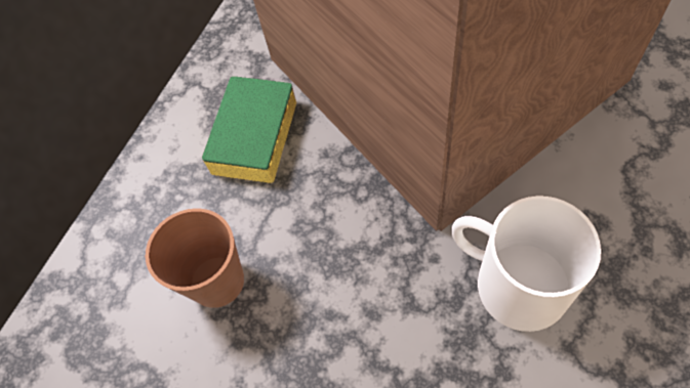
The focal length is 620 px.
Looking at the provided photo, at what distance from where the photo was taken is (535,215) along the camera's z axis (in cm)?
55.7

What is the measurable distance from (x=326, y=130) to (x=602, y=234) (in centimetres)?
31.9

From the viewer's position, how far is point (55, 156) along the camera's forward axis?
36.64 inches

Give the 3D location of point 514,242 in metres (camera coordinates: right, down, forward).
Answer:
(0.170, 0.048, 0.612)

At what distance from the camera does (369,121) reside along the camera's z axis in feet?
1.98

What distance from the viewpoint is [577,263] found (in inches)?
22.05

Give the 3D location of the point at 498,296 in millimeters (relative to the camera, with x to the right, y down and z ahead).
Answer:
(136, 91, 542)

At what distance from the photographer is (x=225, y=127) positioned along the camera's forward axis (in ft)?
2.23

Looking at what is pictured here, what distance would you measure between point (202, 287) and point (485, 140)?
0.28m

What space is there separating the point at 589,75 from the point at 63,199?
78.0 centimetres

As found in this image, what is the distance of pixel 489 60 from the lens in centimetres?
42.4

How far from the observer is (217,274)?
543 mm

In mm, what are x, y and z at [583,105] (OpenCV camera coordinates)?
(258, -95, 654)

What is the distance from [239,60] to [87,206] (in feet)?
0.80

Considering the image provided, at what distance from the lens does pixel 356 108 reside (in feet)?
2.01

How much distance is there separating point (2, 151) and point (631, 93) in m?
0.79

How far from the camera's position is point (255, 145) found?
0.67 meters
